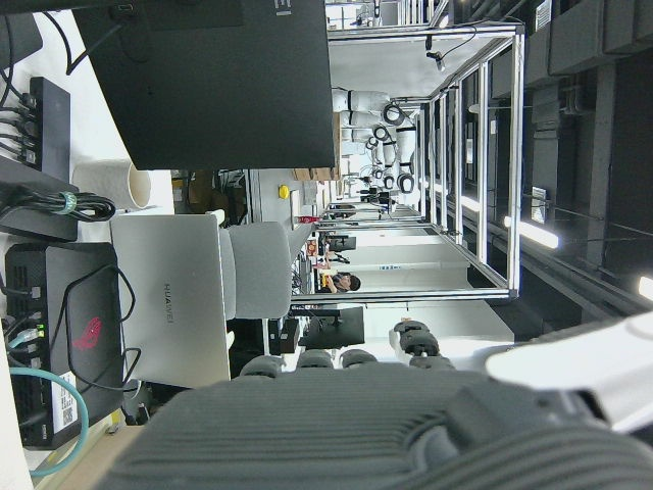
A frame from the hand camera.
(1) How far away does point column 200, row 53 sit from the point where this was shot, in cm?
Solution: roughly 62.0 cm
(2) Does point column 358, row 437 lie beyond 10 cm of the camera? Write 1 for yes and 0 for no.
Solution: 0
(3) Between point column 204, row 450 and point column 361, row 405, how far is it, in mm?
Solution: roughly 30 mm
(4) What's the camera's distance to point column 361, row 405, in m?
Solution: roughly 0.092 m
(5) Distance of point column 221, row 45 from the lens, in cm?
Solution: roughly 61.1 cm
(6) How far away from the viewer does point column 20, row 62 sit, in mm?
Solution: roughly 614 mm
